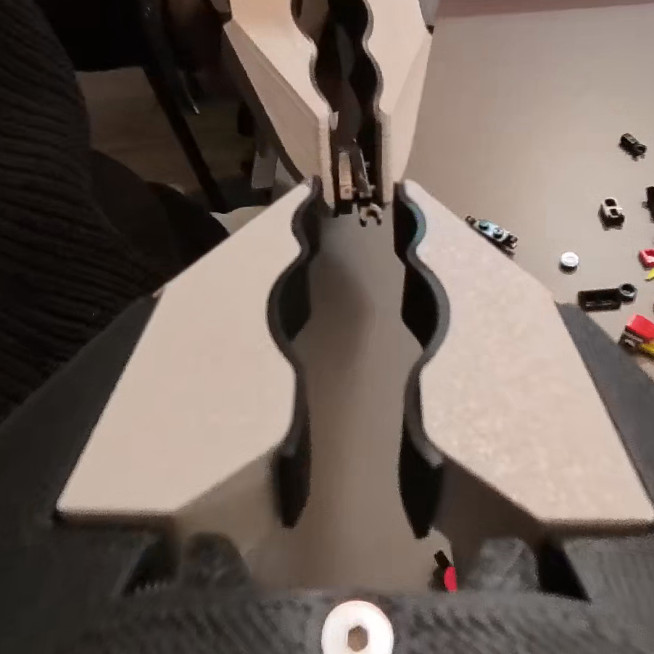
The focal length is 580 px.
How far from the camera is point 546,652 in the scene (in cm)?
5.3

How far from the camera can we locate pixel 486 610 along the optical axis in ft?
0.183

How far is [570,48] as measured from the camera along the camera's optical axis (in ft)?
1.095

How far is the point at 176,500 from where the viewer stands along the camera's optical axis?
0.070 m

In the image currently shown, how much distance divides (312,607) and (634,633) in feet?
0.092

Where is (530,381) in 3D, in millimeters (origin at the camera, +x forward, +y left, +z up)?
(80, -28, -7)

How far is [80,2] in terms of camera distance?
275 mm

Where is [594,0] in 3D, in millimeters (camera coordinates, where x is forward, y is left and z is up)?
(355, -182, 222)

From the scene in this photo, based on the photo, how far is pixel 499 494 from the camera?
68 mm

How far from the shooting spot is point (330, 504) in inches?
8.85

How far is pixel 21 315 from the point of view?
0.636 ft

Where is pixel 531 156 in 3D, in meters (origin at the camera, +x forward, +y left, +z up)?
(0.293, -0.109, 0.092)

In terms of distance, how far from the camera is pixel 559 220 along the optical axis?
0.885 ft
